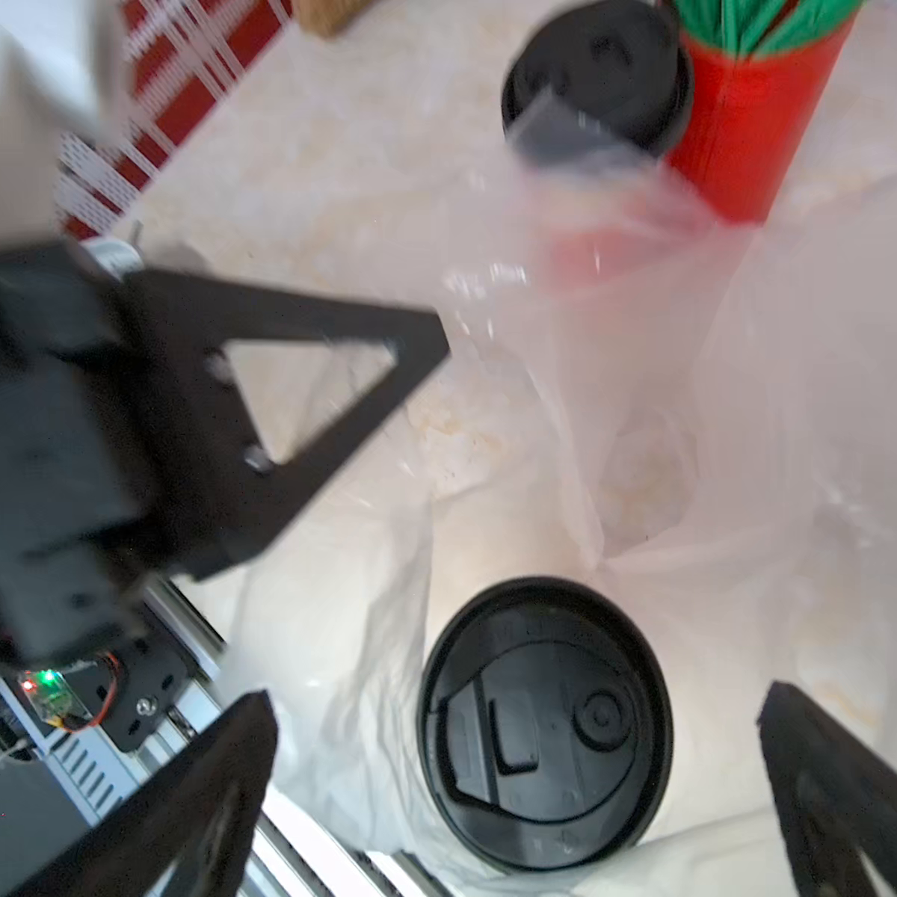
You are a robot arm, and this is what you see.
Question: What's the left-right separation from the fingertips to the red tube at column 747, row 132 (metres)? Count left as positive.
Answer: -0.132

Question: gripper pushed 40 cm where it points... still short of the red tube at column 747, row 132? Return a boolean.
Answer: False

